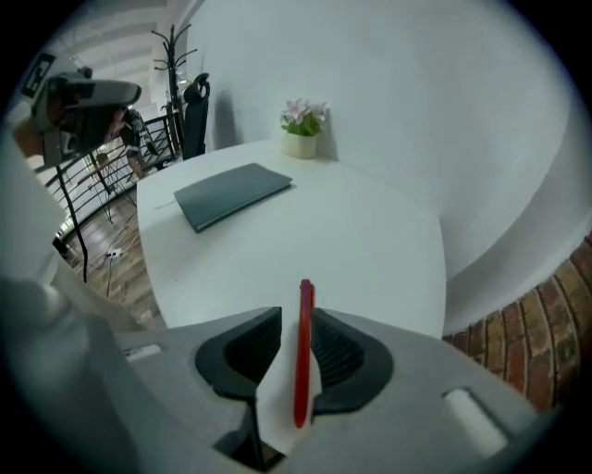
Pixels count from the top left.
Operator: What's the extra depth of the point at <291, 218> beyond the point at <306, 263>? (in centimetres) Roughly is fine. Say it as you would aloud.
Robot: Six centimetres
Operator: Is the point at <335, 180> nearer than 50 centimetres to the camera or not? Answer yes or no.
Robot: Yes
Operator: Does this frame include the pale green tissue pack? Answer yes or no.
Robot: No
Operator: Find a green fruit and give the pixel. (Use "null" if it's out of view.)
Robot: null
